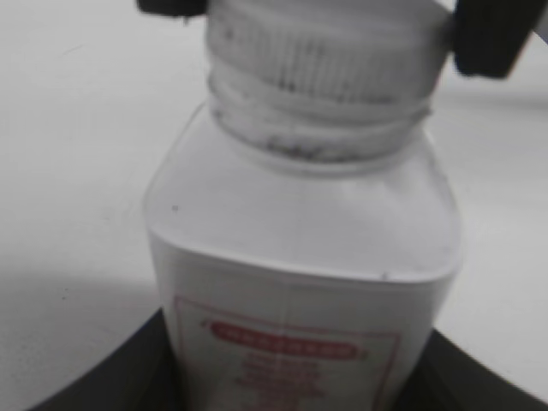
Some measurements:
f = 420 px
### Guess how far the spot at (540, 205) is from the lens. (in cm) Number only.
21.2

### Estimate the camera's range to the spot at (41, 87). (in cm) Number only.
27.0

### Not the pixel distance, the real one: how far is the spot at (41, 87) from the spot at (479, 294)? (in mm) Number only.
272

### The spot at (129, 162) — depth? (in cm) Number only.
21.8

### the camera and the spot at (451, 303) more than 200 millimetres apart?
No

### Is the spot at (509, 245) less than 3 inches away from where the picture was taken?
No

